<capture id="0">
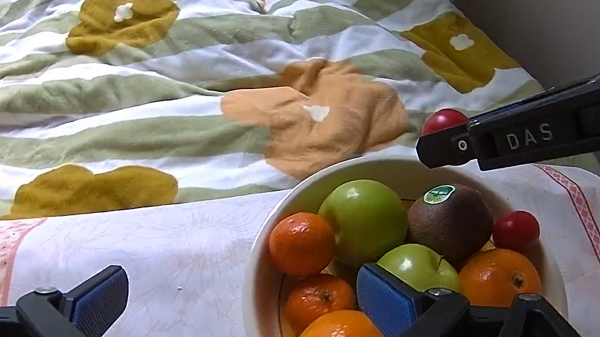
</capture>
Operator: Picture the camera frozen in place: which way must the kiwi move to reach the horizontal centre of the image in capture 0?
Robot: left
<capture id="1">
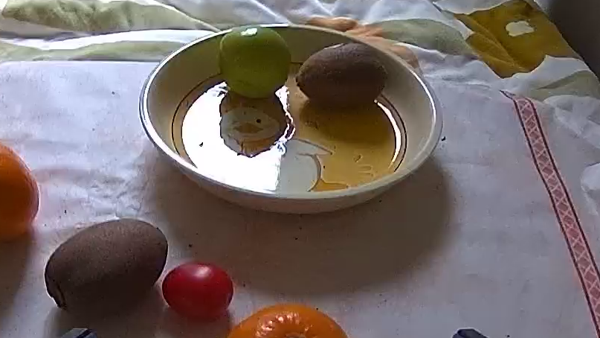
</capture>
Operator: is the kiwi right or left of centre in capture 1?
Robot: left
